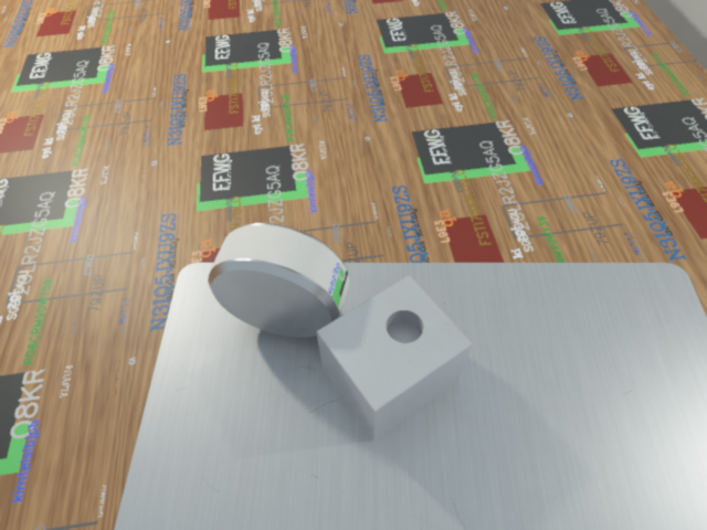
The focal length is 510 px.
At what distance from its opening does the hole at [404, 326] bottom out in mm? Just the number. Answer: 15
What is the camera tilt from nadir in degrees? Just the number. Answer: 35
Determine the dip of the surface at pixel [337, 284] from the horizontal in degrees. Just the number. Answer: 69
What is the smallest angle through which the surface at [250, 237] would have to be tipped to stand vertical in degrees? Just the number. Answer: 72
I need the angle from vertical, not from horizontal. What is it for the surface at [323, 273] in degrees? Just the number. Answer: 41
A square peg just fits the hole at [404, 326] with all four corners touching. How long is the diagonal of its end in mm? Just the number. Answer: 22
